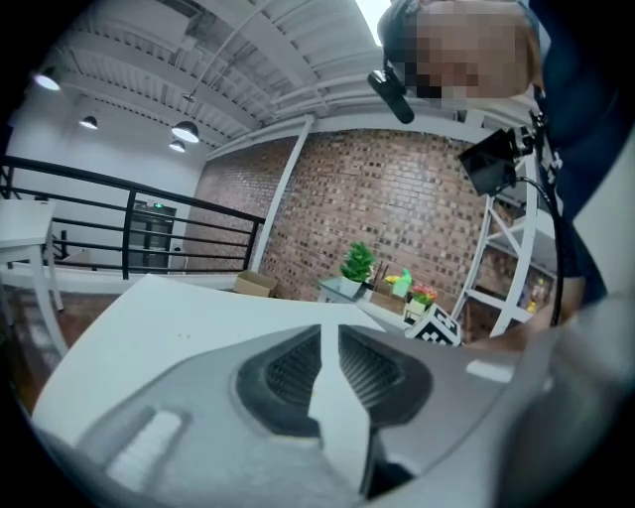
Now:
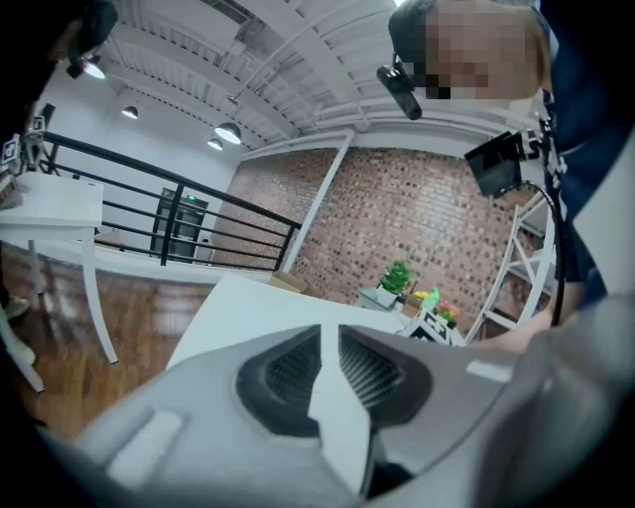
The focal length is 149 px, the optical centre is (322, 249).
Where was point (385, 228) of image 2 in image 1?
[351, 213]
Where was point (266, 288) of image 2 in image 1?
[187, 288]
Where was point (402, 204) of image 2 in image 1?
[366, 186]
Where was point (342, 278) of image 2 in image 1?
[312, 270]
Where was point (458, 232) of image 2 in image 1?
[429, 209]
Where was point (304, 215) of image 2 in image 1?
[267, 209]
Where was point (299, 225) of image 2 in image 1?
[262, 220]
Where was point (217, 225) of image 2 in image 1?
[188, 231]
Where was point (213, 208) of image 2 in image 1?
[182, 214]
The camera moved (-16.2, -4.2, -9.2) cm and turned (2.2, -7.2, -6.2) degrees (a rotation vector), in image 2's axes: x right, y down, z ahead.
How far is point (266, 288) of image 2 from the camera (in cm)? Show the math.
Same point in image 1: (187, 288)
Lens distortion: too large to triangulate
Depth by eye ≈ 46.2 cm
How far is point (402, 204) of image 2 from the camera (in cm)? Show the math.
Same point in image 1: (366, 186)
Lens distortion: too large to triangulate
Depth by eye ≈ 136.8 cm
